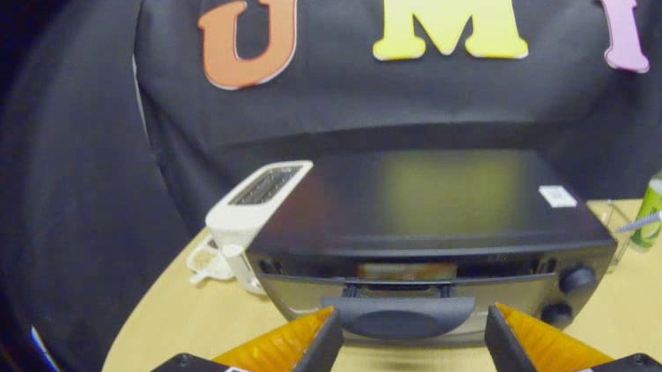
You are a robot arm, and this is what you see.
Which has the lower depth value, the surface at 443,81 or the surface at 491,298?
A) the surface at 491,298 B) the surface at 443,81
A)
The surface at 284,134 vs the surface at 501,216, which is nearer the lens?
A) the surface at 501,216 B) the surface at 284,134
A)
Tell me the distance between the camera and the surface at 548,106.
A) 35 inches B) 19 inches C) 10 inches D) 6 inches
B)
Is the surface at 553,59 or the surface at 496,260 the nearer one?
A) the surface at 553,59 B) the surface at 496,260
B)
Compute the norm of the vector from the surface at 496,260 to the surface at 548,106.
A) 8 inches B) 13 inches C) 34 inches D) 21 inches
D)
